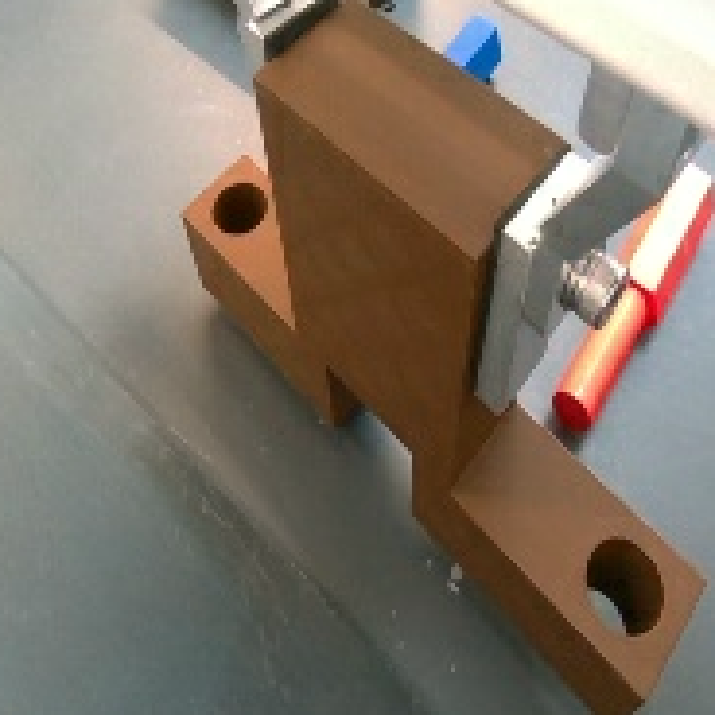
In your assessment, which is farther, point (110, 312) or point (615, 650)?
point (110, 312)

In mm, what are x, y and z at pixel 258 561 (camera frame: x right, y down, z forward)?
(-30, 47, 184)

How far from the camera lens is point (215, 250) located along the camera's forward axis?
207mm

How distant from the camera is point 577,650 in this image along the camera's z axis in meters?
0.151

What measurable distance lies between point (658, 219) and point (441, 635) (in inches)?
5.67

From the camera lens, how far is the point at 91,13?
0.319m

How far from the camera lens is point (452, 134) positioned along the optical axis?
12.1 cm

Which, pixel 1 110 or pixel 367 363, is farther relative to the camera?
pixel 1 110

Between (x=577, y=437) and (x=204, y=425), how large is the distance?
0.135m

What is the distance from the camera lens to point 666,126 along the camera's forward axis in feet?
0.284

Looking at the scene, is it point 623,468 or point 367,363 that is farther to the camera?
point 623,468

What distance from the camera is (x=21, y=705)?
0.119 metres

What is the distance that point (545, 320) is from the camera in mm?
114

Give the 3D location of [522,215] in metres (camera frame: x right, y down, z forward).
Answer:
(0.029, -0.019, 0.108)

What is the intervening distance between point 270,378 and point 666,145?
0.537ft

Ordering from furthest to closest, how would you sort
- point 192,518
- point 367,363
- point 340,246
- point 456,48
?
point 456,48
point 192,518
point 367,363
point 340,246

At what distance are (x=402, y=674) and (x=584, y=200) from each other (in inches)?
5.03

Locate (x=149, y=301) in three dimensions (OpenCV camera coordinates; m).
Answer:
(-0.083, -0.017, 0.244)

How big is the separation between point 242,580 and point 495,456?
0.254 feet

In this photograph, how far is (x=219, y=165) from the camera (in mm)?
274

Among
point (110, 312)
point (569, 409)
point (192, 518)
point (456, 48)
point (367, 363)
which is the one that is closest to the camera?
point (367, 363)

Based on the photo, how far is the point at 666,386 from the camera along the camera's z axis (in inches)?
8.84

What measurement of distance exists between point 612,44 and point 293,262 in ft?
0.336
